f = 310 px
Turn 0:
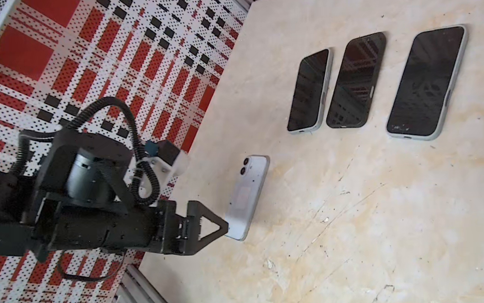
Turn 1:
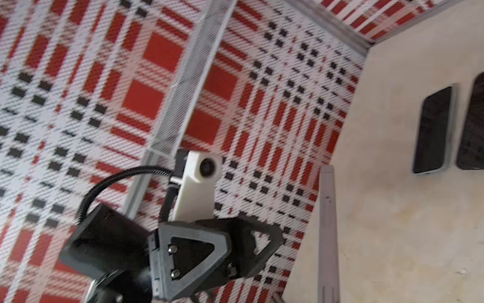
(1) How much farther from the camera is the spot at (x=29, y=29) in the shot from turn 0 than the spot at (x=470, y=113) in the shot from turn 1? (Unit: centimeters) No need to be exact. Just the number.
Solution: 32
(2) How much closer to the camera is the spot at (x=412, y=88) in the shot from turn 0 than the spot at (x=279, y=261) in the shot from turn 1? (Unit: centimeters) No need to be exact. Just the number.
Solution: 50
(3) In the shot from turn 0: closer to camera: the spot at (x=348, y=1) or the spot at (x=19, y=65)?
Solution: spot at (x=348, y=1)
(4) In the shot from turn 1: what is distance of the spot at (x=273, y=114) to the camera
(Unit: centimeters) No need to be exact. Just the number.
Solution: 87
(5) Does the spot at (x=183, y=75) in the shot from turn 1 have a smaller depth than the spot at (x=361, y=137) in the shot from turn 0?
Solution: no
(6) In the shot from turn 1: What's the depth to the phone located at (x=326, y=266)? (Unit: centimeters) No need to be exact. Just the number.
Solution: 10
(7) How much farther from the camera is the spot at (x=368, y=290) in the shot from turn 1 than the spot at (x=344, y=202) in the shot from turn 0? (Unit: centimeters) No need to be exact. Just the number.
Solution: 9
